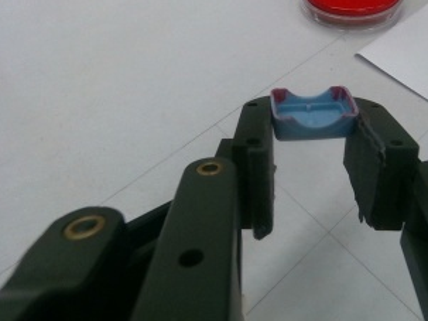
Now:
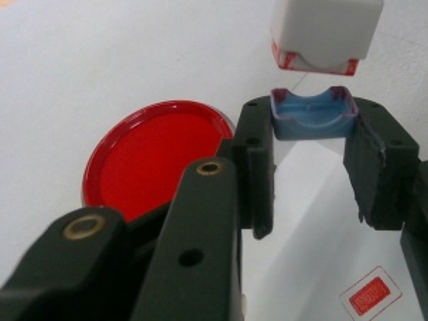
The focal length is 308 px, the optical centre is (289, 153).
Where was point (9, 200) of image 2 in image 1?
[240, 1]
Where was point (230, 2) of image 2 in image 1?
out of view
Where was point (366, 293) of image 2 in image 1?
out of view
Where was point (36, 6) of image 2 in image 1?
out of view
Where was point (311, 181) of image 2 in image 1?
out of view
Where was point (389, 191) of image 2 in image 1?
on the gripper
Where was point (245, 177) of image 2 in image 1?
on the gripper
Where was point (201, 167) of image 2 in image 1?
on the gripper
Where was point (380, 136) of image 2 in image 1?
on the gripper
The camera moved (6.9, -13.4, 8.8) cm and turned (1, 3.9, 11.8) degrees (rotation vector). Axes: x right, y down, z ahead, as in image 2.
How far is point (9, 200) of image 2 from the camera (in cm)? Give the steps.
Match in image 1: (240, 1)
Lens distortion: small
With the camera's turn undone = (240, 1) rotated by (-1, -3.9, -11.8) degrees = (189, 21)
Disparity in x = 189 - 9 = 180 px
Pixels from centre = 189 - 289 = -100 px
Depth = (focal length * move right - pixels from centre * move ahead) / disparity = (308 * 6.9 - (-100) * 8.8) / 180 = (2125.2 - (-880)) / 180 = 3005.2 / 180 = 16.7 cm
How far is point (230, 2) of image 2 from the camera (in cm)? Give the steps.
Match in image 1: out of view, so can't triangulate
Depth ~ 24.4 cm
